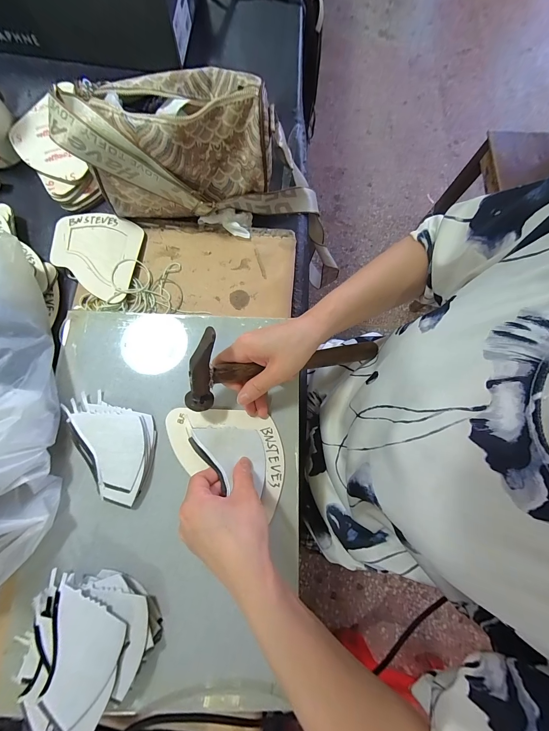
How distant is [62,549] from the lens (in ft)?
0.981

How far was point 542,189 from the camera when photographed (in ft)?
0.732

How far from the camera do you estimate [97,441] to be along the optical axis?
30.6 cm

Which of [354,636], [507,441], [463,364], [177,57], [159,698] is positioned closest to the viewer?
[507,441]

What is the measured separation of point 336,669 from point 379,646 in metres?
0.983

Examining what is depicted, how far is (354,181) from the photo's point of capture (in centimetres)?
132.2

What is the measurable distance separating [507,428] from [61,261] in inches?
20.12

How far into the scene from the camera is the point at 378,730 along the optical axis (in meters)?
0.198

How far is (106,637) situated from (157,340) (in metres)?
0.290

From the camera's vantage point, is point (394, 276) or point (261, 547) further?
point (394, 276)

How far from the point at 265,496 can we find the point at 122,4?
676mm

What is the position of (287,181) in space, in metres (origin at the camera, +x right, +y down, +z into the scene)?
(0.019, -0.295, 0.455)

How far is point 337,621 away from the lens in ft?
3.025

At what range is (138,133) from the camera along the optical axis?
0.975ft

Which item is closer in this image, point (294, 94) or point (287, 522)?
point (287, 522)

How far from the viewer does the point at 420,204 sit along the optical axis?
1297mm

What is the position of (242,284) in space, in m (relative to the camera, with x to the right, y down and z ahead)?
(-0.044, -0.112, 0.392)

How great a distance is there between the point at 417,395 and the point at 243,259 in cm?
28.6

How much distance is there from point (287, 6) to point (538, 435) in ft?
2.568

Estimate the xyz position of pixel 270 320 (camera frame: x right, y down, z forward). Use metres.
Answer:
(-0.005, -0.058, 0.364)

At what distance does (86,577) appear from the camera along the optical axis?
28.9 centimetres

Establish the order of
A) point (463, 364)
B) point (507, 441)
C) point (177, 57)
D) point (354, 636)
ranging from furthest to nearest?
point (354, 636) → point (177, 57) → point (463, 364) → point (507, 441)
